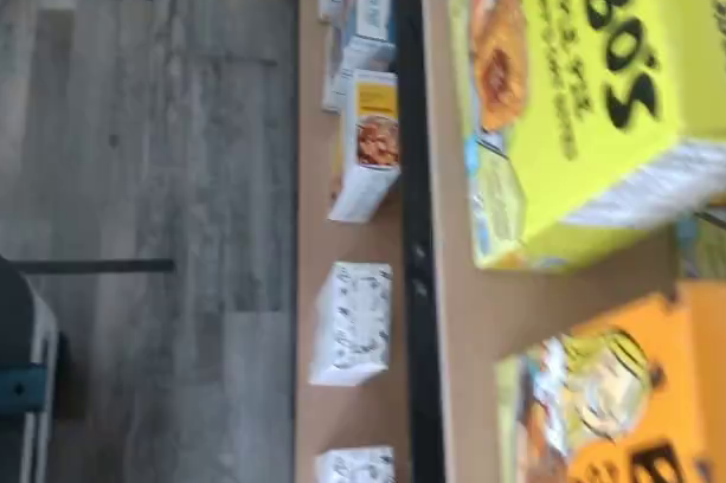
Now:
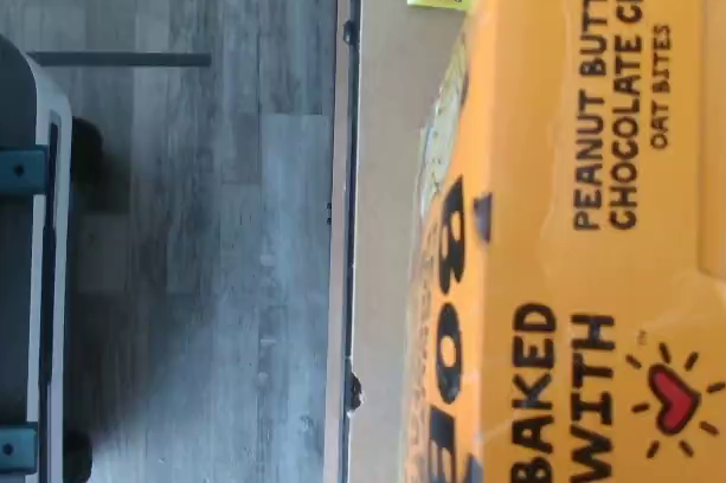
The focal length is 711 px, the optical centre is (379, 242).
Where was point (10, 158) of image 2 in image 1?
[10, 377]
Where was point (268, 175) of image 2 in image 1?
[229, 373]
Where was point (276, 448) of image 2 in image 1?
out of view
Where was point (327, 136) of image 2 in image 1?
[286, 332]
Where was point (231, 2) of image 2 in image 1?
[196, 213]
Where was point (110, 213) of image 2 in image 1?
[67, 420]
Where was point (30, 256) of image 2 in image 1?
[20, 475]
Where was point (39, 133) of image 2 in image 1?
[34, 350]
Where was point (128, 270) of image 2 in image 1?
[83, 479]
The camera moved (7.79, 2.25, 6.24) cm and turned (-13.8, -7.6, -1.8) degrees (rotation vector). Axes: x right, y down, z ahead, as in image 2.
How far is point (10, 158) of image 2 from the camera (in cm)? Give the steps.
Same point in image 1: (10, 377)
Lens distortion: small
Corrected for the turn = (10, 377) rotated by (13.8, 7.6, 1.8) degrees = (126, 192)
Parallax in x = 126 - 10 = 116 px
Pixels from centre = 126 - 379 = -253 px
Depth = (focal length * move right - pixels from centre * move ahead) / parallax = (711 * 7.79 - (-253) * 6.24) / 116 = (5538.69 - (-1578.72)) / 116 = 7117.41 / 116 = 61.4 cm
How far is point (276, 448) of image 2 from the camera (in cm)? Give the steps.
Same point in image 1: out of view, so can't triangulate
Depth by eye: about 96.1 cm
